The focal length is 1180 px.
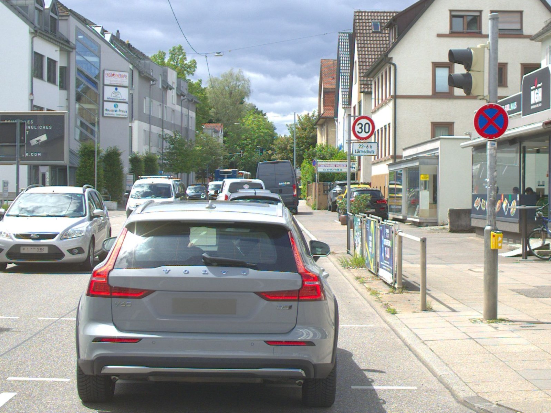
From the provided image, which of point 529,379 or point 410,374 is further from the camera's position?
point 410,374

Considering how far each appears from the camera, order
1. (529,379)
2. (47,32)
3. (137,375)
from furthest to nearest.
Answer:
(47,32), (529,379), (137,375)

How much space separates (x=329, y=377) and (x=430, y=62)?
49.8 m

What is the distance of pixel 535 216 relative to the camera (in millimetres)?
24806

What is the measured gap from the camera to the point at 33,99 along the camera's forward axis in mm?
69825

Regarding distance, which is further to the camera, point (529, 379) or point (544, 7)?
point (544, 7)

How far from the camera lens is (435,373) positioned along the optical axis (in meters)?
10.3

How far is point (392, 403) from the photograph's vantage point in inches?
351

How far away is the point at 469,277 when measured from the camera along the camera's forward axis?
797 inches

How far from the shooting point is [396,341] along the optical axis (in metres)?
12.5

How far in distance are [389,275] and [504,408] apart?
10.9 metres

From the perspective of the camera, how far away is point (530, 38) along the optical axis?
56.5 metres

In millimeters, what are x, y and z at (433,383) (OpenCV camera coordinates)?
(1316, 1465, 9810)

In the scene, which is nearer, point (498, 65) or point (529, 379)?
point (529, 379)

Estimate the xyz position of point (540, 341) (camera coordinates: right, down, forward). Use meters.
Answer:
(2.68, 1.36, 11.96)

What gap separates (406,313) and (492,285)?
4.36m

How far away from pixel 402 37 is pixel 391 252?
145 feet

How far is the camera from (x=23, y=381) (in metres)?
9.49

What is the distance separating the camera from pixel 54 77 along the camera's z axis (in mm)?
73431

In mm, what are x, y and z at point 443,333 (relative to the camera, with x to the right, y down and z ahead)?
(1809, 1363, 12734)

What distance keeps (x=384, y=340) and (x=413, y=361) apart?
1520 mm

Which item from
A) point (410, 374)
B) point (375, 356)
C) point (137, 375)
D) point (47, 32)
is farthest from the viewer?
point (47, 32)

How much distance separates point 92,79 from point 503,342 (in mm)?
70290
